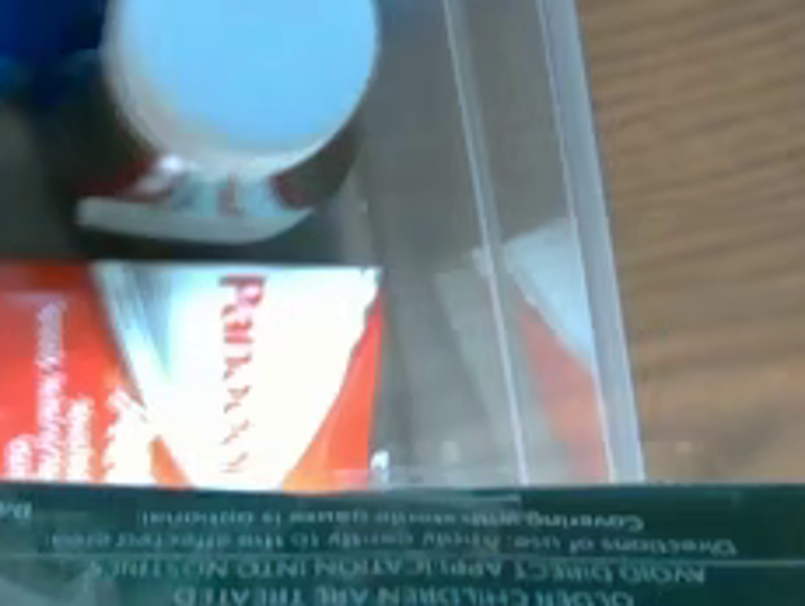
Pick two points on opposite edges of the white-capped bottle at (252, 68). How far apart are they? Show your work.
Physical size ≈ 3.1 cm
Opposite edges: (99, 48), (370, 84)
Size in the image = √((370 - 99)² + (84 - 48)²) = 273 px
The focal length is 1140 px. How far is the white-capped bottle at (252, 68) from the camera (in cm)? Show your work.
Distance from the camera = focal length · physical size / size in the image = 1140 · 3.1 / 273 = 12.9 cm
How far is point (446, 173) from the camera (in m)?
0.251
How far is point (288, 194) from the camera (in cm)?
18.5
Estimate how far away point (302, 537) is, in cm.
7.2
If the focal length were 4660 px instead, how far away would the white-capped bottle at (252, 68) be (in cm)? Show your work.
Distance from the camera = focal length · physical size / size in the image = 4660 · 3.1 / 273 = 52.9 cm
